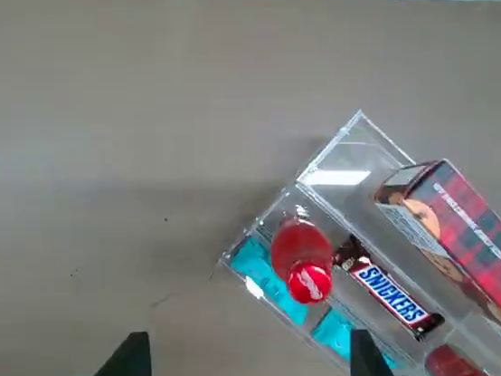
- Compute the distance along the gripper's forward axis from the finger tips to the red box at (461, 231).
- ~8.7 cm
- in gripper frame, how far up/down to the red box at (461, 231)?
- up: 3.1 cm
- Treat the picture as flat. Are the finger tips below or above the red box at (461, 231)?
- below
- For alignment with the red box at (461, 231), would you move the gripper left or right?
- right
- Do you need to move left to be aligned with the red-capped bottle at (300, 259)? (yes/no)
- no
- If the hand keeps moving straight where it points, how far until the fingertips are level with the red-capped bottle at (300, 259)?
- ~7.1 cm
